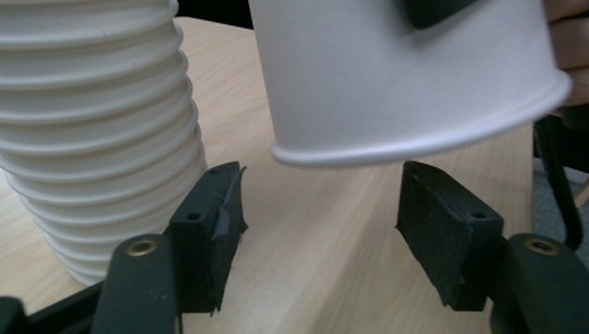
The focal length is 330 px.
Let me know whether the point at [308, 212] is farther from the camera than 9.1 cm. yep
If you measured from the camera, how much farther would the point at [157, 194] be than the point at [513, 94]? 6.5 cm
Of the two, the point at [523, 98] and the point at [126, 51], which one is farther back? the point at [126, 51]
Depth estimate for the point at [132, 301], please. 5.5 cm
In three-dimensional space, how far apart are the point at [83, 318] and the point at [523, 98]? 11.3 cm
